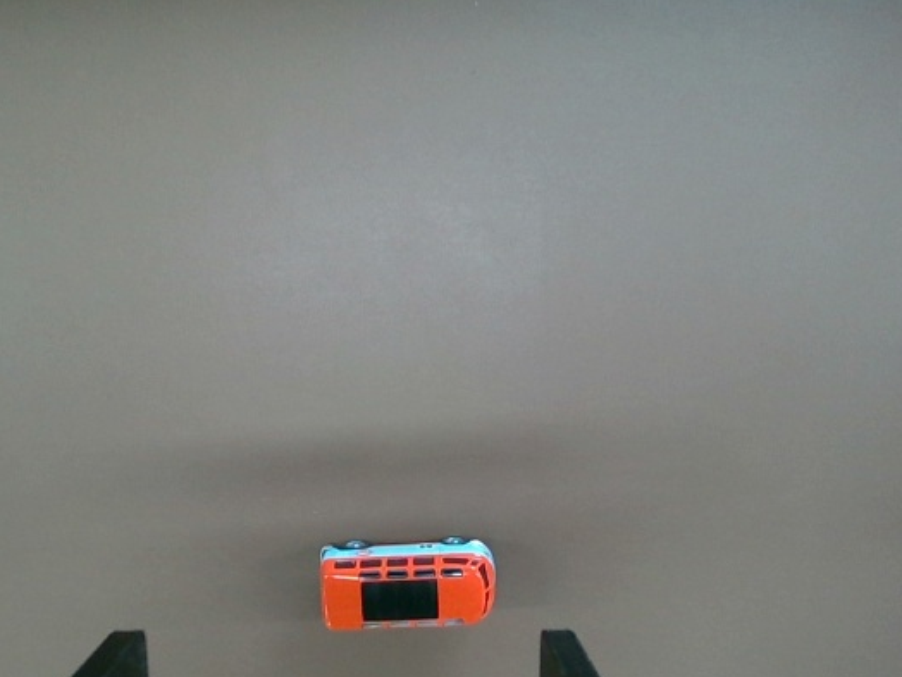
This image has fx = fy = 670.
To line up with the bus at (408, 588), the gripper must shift right.
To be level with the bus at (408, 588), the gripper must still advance 0.264 m.
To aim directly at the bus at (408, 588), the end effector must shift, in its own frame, down.
